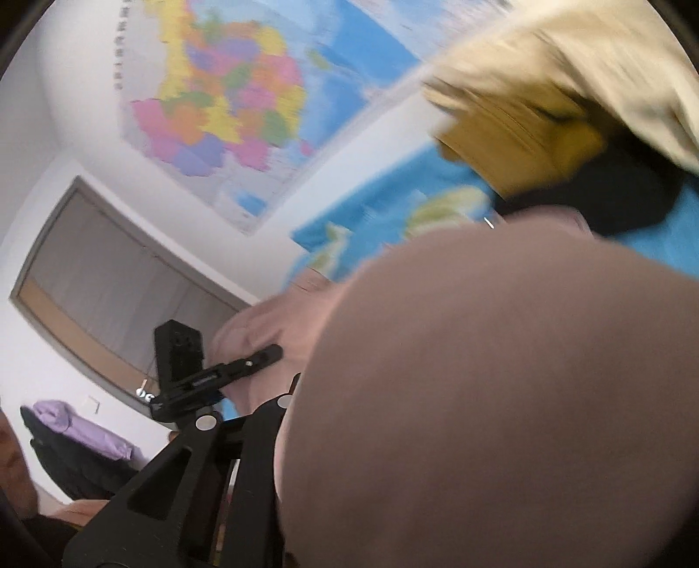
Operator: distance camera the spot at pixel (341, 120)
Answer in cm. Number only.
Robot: 35.8
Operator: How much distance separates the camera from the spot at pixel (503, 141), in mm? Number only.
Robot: 141
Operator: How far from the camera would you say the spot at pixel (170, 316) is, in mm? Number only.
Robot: 1202
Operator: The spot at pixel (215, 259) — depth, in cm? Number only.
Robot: 120.4
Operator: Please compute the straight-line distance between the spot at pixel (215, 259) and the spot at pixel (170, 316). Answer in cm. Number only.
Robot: 42.5
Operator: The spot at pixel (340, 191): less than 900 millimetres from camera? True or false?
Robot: True
